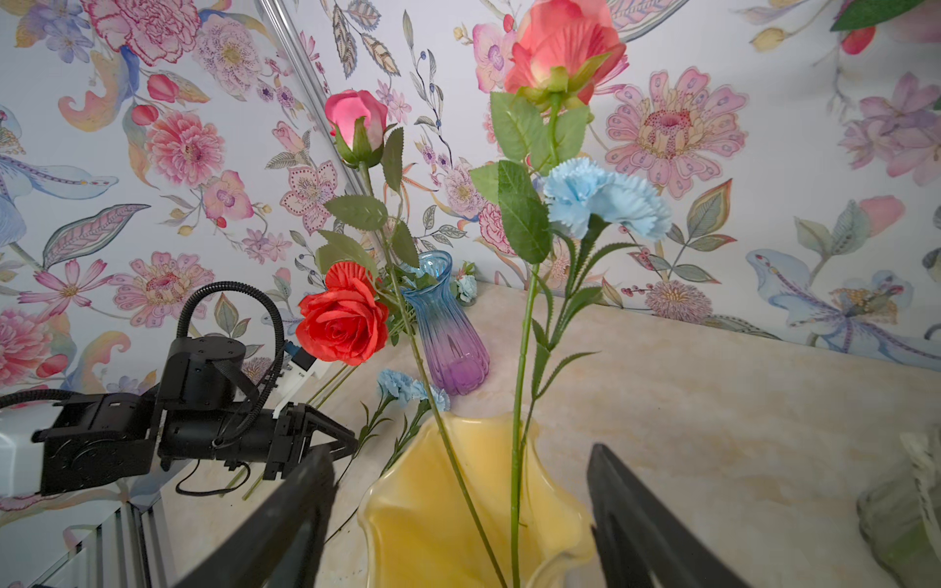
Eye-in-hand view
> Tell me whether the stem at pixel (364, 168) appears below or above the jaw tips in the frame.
above
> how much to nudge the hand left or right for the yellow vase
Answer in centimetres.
2.8 cm left
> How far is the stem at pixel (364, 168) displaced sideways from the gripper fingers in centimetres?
8.5 cm left
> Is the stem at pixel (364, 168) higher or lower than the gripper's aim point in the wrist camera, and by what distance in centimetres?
4.3 cm up
